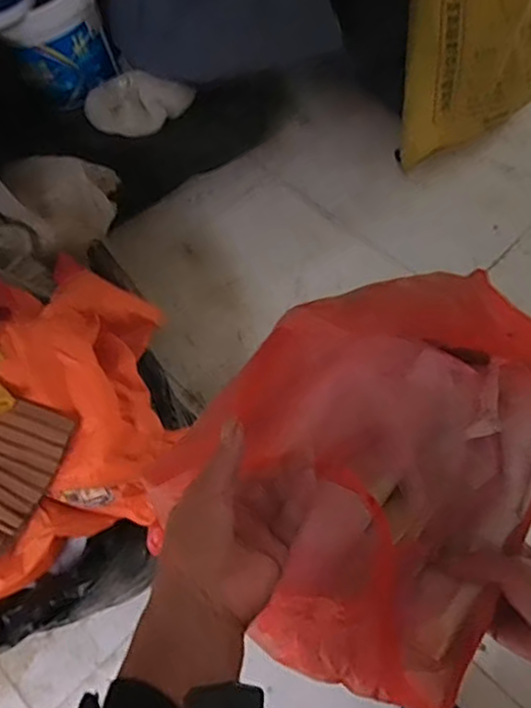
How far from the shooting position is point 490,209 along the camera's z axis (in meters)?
1.484

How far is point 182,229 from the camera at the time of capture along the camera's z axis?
4.752ft

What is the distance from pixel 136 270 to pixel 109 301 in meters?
0.345

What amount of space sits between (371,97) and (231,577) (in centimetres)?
148.5

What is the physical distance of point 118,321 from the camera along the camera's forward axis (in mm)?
1046

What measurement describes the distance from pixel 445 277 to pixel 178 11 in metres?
1.035

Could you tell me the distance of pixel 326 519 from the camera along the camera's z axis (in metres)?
0.465

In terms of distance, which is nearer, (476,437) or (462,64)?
(476,437)

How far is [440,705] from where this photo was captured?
1.394 ft

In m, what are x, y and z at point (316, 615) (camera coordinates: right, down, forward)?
(0.035, 0.180, 0.434)

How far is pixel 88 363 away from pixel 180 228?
0.604m

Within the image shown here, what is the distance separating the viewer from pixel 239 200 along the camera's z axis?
4.927 ft

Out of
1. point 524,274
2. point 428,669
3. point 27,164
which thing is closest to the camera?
point 428,669

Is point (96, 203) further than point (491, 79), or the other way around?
point (491, 79)

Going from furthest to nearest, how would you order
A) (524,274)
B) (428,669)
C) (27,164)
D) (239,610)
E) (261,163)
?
(261,163) > (524,274) > (27,164) > (428,669) > (239,610)

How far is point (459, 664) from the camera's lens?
17.32 inches

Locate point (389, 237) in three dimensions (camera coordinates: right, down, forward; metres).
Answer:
(0.293, -0.279, 1.484)

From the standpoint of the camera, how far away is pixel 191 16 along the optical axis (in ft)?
4.143

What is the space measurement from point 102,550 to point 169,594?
65.5cm

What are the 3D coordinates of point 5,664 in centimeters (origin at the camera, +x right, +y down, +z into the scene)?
(-44.2, 52.5, 105.2)

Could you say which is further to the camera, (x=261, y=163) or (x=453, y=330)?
(x=261, y=163)

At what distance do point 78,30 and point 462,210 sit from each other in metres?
0.937

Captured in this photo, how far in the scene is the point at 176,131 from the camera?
55.11 inches
